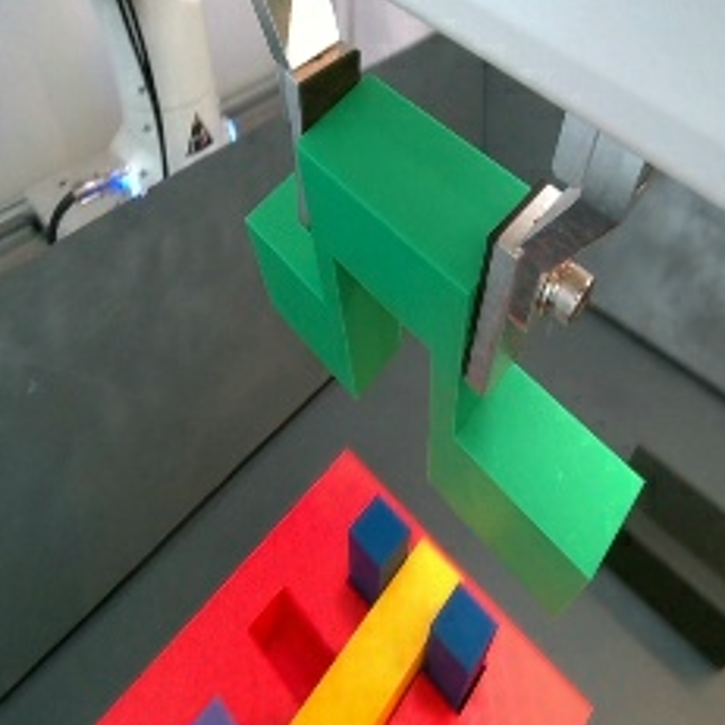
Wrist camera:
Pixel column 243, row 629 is 5 cm above the tabletop.
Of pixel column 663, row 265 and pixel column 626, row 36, pixel column 663, row 265 is lower.
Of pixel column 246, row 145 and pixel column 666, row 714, pixel column 666, row 714 is lower.
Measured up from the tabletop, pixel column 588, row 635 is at 0 cm.
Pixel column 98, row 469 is 6 cm above the tabletop.
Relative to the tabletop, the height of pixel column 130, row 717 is 5 cm.
